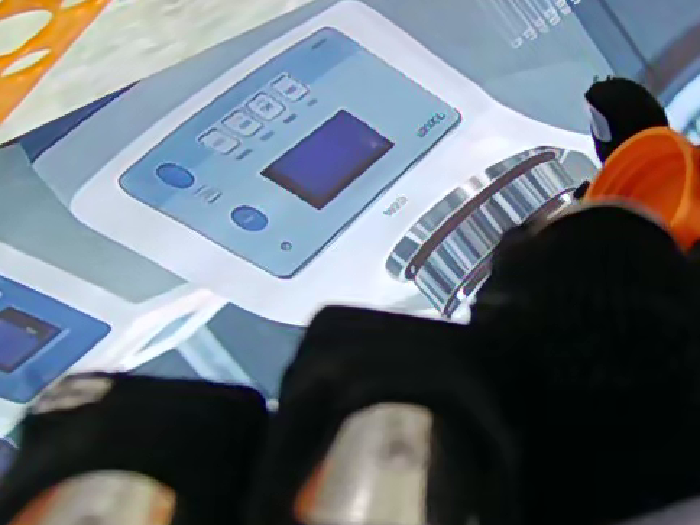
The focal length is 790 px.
What is the depth value of the point at [644, 356]? A rough figure will do. Tell me briefly. 7 cm.
Range to the point at [323, 222]? A rough figure will do. Tell me briefly. Around 78 cm.
Please compare the point at [486, 324] and the point at [272, 331] and say which is nearer to the camera. Answer in a sentence. That would be the point at [486, 324].
What distance is the point at [699, 417] from the camera at? A rough figure will do. Answer in a sentence. It's 7 cm away.
At what distance from the camera does the point at [217, 13] appear? A rough figure will do. Tell me briefly. Around 54 cm.
